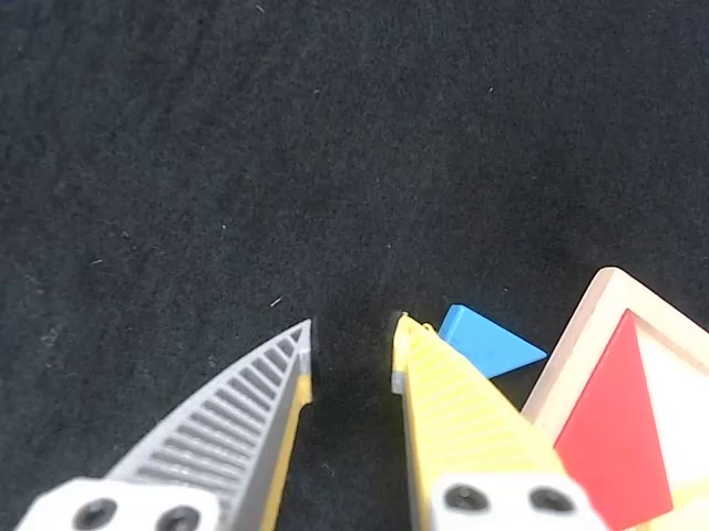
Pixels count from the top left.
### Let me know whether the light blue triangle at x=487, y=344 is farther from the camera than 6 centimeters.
yes

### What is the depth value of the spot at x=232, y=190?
15.2 centimeters

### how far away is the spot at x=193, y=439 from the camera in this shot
8.8 centimeters

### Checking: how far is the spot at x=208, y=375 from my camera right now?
14.7 centimeters

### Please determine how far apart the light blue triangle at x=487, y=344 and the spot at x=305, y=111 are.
9.2 centimeters

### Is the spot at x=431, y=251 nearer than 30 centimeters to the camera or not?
yes

